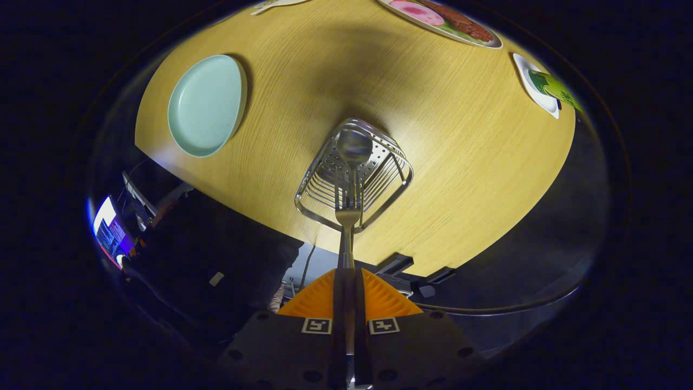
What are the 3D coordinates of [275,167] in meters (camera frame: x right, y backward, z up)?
(-0.110, -0.237, 0.057)

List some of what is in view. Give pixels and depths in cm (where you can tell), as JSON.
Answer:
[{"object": "lit screen", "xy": [109, 230]}, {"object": "metal fork", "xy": [347, 217], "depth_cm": 16.0}, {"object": "spoon", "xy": [354, 146]}, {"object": "wooden table", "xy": [433, 152], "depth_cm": 20.2}, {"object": "wire cutlery holder", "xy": [330, 184]}, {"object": "pale green plate", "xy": [206, 105]}]

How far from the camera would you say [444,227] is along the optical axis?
0.278 metres

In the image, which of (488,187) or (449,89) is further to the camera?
(488,187)

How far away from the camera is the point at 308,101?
0.576ft

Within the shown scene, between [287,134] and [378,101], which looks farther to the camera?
[287,134]

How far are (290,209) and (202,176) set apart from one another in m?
0.205

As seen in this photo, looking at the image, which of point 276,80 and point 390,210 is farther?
point 390,210

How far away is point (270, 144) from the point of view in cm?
21.4

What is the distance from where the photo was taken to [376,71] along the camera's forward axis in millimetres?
146

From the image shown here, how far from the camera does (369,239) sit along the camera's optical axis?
1.009 feet

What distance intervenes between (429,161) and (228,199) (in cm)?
35.1

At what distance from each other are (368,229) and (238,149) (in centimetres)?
25.7

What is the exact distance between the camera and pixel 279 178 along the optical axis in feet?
0.814

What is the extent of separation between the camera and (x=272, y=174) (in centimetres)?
24.5

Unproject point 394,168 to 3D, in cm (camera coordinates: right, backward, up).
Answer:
(5.6, -22.1, 5.0)

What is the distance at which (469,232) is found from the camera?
11.02 inches

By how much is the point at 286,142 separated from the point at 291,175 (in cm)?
5.5
